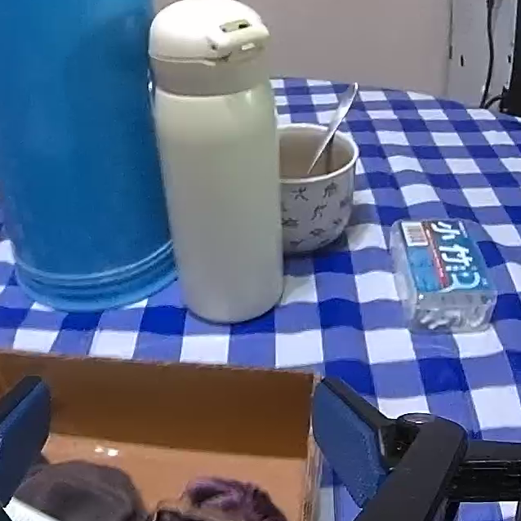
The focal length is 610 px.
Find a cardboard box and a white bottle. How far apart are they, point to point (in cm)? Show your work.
Cardboard box: pixel (171, 424), depth ≈ 28.1 cm
White bottle: pixel (216, 128), depth ≈ 30.5 cm
Offset across the image ≈ 14.5 cm
Depth offset = 30.5 - 28.1 = 2.4 cm
Distance = √(offset across the image² + depth offset²) = √(14.5² + 2.4²) = 14.7 cm
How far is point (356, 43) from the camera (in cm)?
101.4
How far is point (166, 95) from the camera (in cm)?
30.9
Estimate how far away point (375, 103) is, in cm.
62.5
